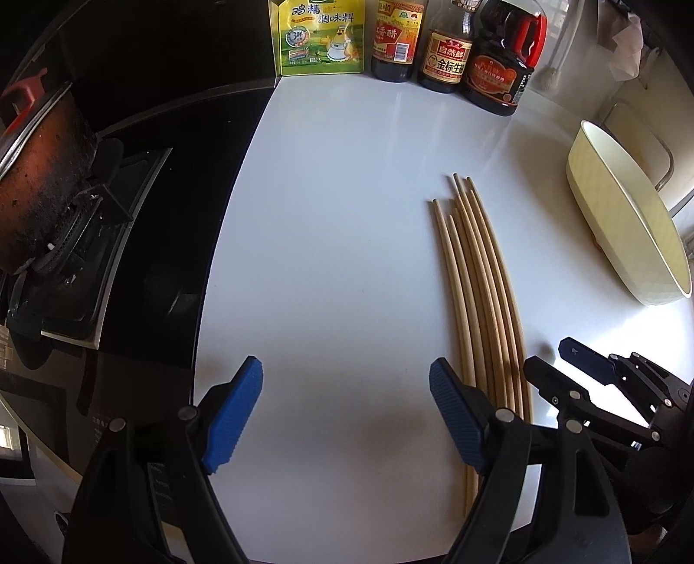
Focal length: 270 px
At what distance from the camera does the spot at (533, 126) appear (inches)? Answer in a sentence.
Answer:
Judging by eye, the spot at (533, 126) is 11.9 in from the camera.
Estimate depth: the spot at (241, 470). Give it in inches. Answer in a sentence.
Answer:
Relative to the camera, the spot at (241, 470) sits at a depth of 4.9 in.
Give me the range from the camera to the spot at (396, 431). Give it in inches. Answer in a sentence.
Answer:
Relative to the camera, the spot at (396, 431) sits at a depth of 5.5 in.
